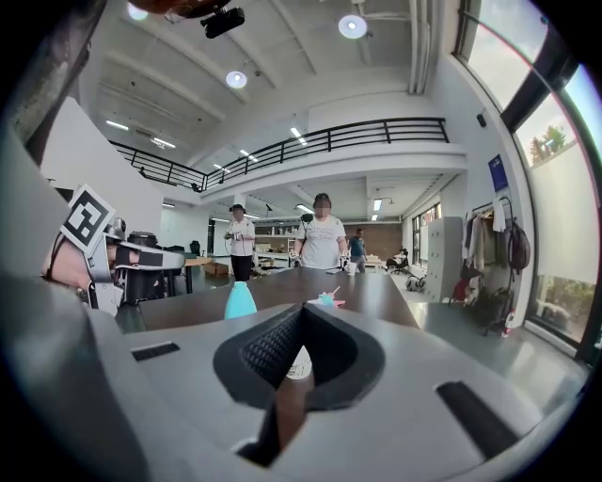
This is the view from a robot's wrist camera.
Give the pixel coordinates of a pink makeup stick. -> This image doesn't seem to have a pink makeup stick in it.
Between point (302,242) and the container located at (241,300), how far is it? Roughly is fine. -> 5 feet
